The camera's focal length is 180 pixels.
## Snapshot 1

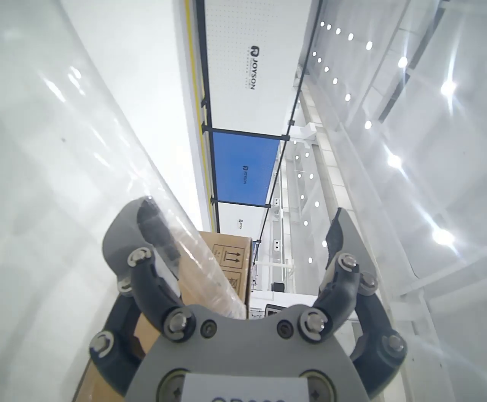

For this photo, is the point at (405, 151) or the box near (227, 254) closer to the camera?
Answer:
I'd say the box near (227, 254).
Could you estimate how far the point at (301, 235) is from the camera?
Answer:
Looks like 7.16 metres.
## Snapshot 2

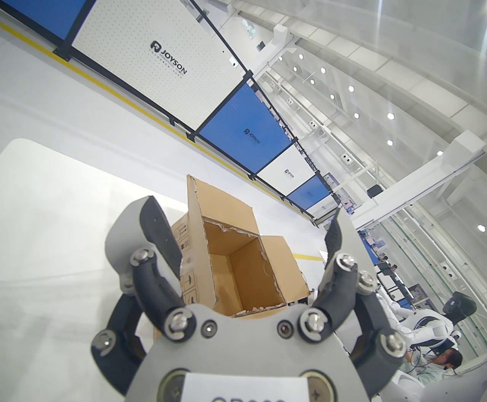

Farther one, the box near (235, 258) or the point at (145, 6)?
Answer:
The point at (145, 6) sits farther back.
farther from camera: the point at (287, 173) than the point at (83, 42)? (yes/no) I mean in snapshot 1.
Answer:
Yes
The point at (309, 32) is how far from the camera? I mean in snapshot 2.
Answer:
5.72 metres or so.
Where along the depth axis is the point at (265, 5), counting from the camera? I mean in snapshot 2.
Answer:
Depth: 6.05 metres.
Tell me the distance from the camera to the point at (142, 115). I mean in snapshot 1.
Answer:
That's 0.23 metres.
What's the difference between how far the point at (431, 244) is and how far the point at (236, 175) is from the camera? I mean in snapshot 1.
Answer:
Around 0.81 metres, I think.
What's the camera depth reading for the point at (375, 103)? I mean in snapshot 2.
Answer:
Its depth is about 5.30 metres.
